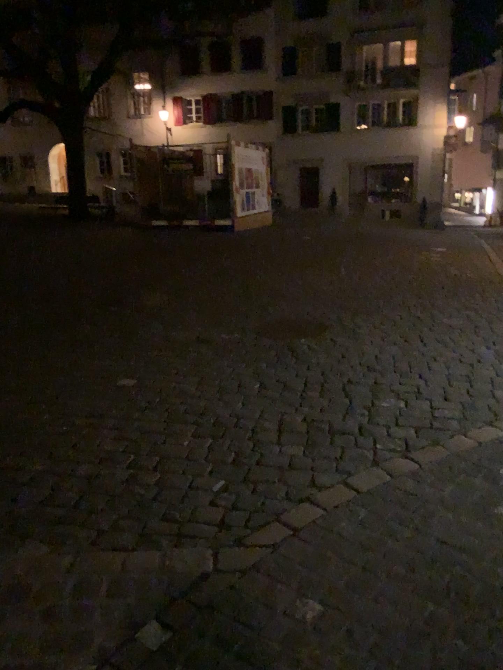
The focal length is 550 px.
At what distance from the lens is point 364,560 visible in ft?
6.82

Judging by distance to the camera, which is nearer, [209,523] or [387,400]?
[209,523]

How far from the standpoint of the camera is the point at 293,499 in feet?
8.28

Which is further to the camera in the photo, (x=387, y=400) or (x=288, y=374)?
(x=288, y=374)

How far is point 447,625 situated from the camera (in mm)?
1756

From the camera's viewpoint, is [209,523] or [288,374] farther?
[288,374]

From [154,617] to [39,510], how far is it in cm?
92

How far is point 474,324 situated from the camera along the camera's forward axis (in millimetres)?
4910

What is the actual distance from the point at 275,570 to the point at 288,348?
2659 millimetres

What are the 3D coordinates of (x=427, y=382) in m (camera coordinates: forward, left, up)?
(3.72, -1.19, -0.37)

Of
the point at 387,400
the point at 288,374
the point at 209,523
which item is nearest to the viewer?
the point at 209,523

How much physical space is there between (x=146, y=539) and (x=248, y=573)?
488 millimetres

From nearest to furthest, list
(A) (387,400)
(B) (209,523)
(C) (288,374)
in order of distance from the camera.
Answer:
(B) (209,523) < (A) (387,400) < (C) (288,374)

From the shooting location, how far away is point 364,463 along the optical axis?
2.79m

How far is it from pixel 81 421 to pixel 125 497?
3.08 ft

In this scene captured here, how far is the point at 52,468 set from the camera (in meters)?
2.87

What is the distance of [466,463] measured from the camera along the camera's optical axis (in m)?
2.70

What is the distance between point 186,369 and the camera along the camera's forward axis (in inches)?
166

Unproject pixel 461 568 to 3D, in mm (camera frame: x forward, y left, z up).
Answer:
(2002, -761, -869)

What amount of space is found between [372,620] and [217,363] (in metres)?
2.69

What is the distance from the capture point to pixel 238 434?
3.19 m

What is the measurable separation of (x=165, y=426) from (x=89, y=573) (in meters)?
1.27

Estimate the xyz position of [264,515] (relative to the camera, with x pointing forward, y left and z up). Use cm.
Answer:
(242, -6, -82)
